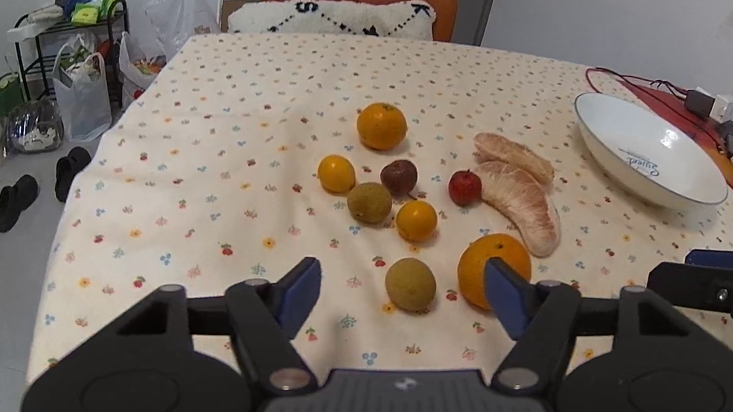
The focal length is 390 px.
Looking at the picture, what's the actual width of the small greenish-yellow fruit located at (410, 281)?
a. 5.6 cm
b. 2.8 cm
b.
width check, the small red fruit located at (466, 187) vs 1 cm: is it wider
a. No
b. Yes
b.
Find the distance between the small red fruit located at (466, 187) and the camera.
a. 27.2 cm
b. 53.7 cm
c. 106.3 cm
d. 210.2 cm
a.
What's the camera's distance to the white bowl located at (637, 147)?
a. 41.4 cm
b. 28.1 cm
a.
